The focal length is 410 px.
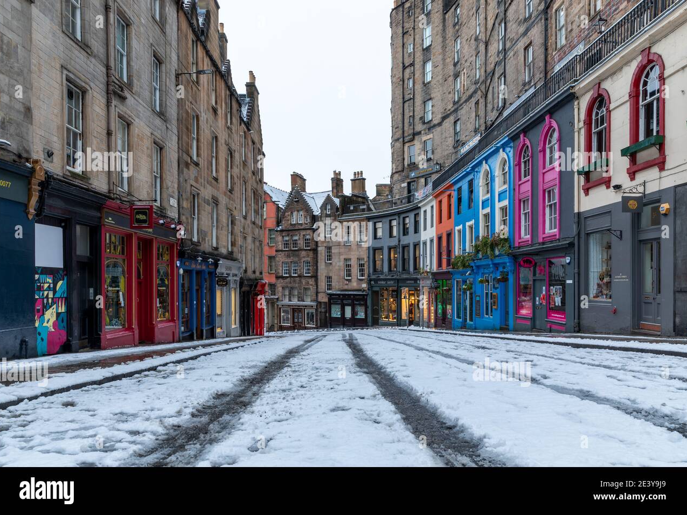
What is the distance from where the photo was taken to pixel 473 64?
31.1 meters

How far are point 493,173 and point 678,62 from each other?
1211 centimetres

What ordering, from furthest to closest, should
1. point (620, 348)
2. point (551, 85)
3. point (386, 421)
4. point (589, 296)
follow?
point (551, 85)
point (589, 296)
point (620, 348)
point (386, 421)

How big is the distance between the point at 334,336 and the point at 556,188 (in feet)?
35.8

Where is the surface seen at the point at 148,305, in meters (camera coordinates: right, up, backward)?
(-6.46, -1.60, -13.61)

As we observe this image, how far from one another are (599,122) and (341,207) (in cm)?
3341

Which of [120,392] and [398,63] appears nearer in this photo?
[120,392]

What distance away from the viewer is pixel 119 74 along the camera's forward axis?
12042 mm

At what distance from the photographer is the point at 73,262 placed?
963 centimetres

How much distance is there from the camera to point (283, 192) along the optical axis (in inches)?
2234

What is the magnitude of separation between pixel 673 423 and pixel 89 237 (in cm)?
1189

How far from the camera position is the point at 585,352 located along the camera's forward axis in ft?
26.3

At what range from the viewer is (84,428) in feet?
10.3

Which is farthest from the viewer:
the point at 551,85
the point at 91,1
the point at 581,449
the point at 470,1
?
the point at 470,1

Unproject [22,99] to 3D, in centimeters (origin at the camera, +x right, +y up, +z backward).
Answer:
(-631, 311, -807)

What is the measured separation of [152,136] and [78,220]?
531 cm

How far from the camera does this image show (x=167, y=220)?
14.5 m

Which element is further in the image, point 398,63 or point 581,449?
point 398,63

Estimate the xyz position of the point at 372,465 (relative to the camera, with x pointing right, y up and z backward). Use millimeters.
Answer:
(163, -1163, -2297)

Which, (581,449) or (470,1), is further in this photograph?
(470,1)

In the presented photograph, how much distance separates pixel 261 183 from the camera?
31847 millimetres

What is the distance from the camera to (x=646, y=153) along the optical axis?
11823 mm

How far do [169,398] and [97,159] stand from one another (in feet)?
29.6
